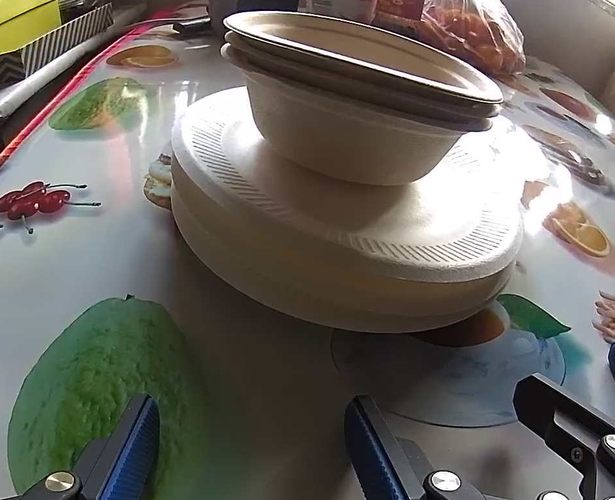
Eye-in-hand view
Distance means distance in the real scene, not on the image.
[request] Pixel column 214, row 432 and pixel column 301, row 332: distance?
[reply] ~1.9 inches
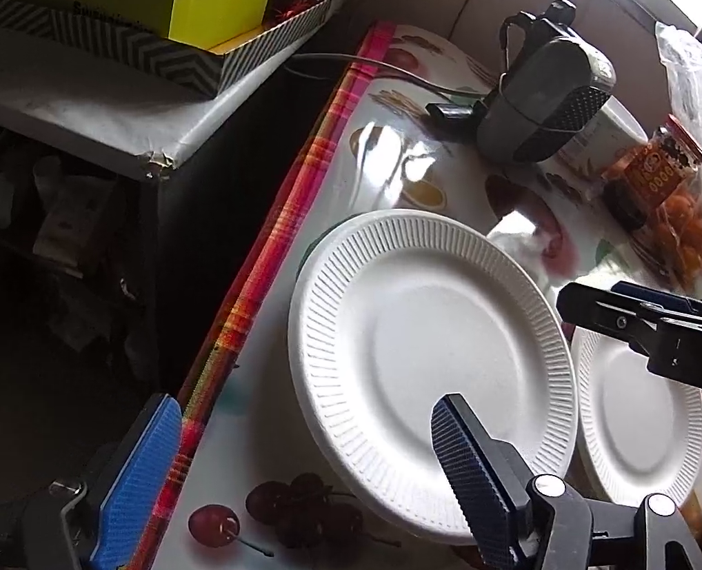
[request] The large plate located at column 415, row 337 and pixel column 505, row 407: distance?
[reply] ~2.6 inches
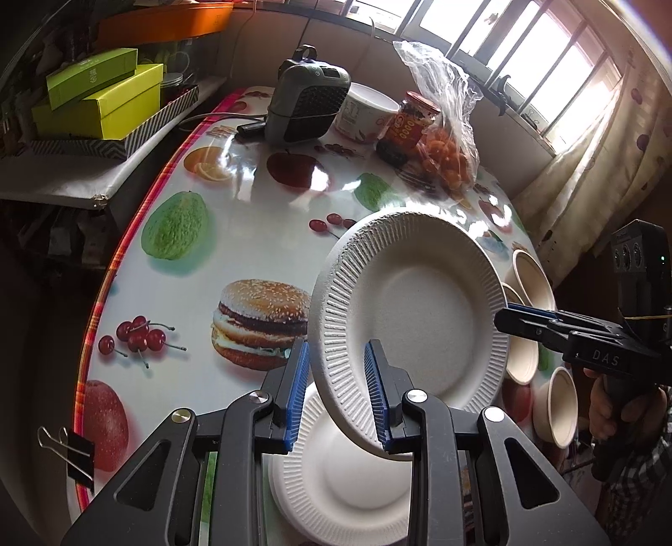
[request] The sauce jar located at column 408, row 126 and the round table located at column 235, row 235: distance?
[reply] ~12.8 inches
